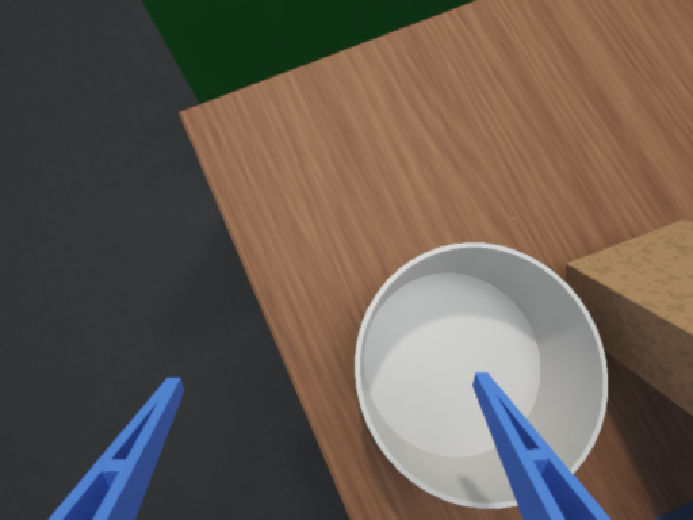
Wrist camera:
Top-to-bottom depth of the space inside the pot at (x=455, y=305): 0.039m
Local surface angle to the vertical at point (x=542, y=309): 9°
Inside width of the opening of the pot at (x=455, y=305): 0.103m
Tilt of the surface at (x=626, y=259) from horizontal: 52°
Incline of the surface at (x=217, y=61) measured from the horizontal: 90°
